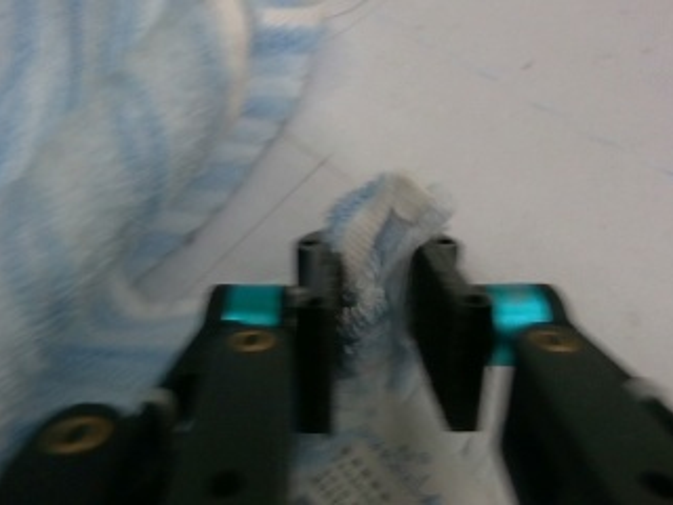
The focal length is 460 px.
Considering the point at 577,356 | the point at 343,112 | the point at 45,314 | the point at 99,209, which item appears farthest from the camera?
the point at 343,112

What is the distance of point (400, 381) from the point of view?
90mm

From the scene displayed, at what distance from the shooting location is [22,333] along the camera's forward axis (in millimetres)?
87

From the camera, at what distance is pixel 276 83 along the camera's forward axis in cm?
14.4

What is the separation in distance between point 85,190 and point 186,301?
4.6 cm

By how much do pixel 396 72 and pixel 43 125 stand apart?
10.4 centimetres

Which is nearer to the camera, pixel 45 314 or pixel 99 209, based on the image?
pixel 45 314

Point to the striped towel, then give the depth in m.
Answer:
[38, 211], 0.095 m

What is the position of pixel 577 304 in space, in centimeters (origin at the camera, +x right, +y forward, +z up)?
(6.0, 11.6, -1.3)

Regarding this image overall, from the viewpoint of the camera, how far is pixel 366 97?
0.470ft

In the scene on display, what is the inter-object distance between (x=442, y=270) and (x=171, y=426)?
0.166 ft

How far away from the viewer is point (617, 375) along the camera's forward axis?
0.202 feet

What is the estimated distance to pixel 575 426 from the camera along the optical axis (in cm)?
5.3

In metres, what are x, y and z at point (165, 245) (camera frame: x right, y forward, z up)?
(-0.041, 0.107, 0.002)

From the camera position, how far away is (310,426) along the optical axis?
0.078 m

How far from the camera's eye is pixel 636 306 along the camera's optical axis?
0.378 ft

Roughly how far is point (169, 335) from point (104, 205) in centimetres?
4.4

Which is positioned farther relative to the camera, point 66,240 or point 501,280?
point 501,280
